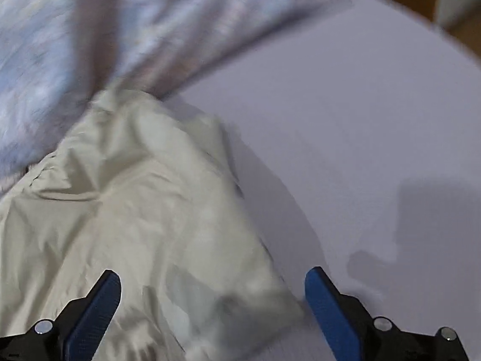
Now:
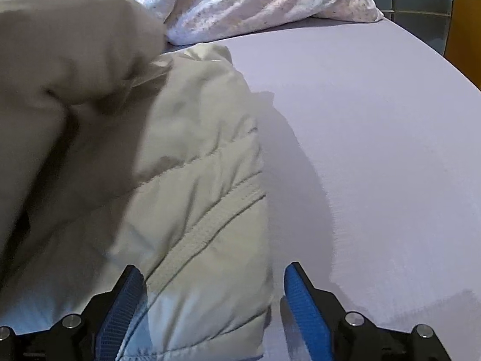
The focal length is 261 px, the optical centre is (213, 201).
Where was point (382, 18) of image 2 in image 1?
out of view
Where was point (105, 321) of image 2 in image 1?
on the gripper
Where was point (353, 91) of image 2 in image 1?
[389, 162]
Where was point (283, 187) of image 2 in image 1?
hidden
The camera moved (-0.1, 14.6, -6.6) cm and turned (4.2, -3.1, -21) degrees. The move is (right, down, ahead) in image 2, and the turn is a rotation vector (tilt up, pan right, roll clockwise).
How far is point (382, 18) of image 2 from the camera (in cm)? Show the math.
Match in image 1: out of view, so can't triangulate
Estimated depth ≈ 30.1 cm
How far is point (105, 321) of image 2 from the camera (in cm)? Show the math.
Match in image 1: it moves with the camera, so can't triangulate
Estimated depth ≈ 7.4 cm
